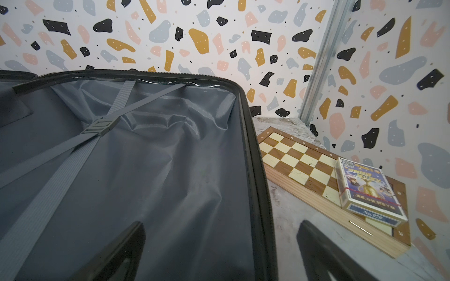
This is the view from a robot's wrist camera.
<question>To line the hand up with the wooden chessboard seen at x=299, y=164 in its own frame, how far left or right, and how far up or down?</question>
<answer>Right: 13.0 cm, down: 6.8 cm.</answer>
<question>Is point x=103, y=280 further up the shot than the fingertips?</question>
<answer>No.</answer>
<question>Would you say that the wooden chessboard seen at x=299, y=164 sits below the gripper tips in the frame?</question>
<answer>No.</answer>
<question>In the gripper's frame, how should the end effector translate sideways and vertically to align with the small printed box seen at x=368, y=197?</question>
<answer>Right: 18.6 cm, down: 6.4 cm.</answer>
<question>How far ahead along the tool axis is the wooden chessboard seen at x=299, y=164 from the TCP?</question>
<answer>~16.2 cm.</answer>
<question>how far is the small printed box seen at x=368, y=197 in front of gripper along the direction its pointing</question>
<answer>~8.9 cm.</answer>
